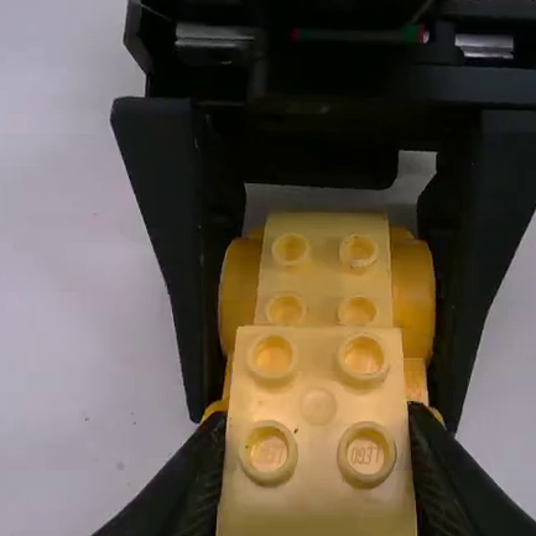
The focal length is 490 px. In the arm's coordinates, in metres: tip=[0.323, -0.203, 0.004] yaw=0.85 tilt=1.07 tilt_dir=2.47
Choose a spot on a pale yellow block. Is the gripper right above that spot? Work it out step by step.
Pale yellow block: pixel (289, 494)
Where the gripper would land: (317, 432)
Error right in the image: about -0.004 m
Error up in the image: about -0.013 m
Image right, in the arm's axes = (cos(yaw), sin(yaw)) = (cos(0.85), sin(0.85)) = (0.660, 0.751)
Image up, in the arm's axes = (-sin(yaw), cos(yaw)) = (-0.751, 0.660)
Move = error right * image right + error up * image up = -0.004 * (0.660, 0.751) + (-0.013) * (-0.751, 0.660) = (0.007, -0.012) m
New position = tip + move = (0.323, -0.203) + (0.007, -0.012) = (0.330, -0.215) m
Distance to move = sqrt(0.007^2 + (-0.012)^2) = 0.014 m
Lined up (within 0.02 m)? 0.014 < 0.02, so yes
